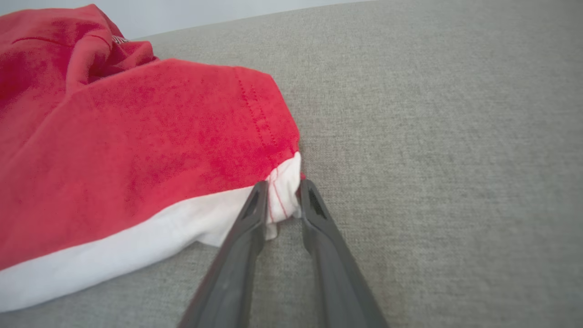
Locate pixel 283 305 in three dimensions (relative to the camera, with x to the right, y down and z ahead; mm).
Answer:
(-3, 47, 84)

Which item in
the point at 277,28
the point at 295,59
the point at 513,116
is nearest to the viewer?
the point at 513,116

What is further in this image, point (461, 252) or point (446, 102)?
point (446, 102)

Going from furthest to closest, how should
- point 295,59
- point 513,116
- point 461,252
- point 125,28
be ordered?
1. point 125,28
2. point 295,59
3. point 513,116
4. point 461,252

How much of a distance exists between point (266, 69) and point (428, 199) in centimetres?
14.3

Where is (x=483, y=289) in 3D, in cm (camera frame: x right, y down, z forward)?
(6.8, 3.8, 7.6)

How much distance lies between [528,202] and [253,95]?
0.428 feet

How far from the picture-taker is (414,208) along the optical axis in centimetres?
9.5

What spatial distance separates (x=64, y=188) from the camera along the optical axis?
97 millimetres

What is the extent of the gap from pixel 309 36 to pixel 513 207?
18.9cm

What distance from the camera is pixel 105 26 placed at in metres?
0.158

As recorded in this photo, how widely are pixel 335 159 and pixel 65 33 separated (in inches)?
7.92

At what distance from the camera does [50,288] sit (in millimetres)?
97

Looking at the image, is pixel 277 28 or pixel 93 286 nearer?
pixel 93 286

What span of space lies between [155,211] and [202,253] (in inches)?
1.13

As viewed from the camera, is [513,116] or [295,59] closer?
[513,116]

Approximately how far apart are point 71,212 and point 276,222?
0.093 metres

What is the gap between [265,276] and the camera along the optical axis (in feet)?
0.297

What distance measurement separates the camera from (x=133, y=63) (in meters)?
0.164

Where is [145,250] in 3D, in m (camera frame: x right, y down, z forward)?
(-0.064, 0.030, 0.097)

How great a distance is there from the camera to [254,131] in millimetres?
108

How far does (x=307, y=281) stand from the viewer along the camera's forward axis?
87 mm

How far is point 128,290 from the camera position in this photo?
0.097 metres
